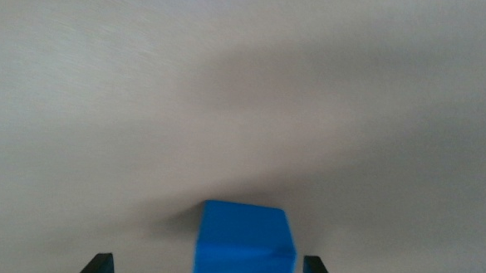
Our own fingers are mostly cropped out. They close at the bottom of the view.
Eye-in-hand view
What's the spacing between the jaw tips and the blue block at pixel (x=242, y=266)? approx. 1.7 cm
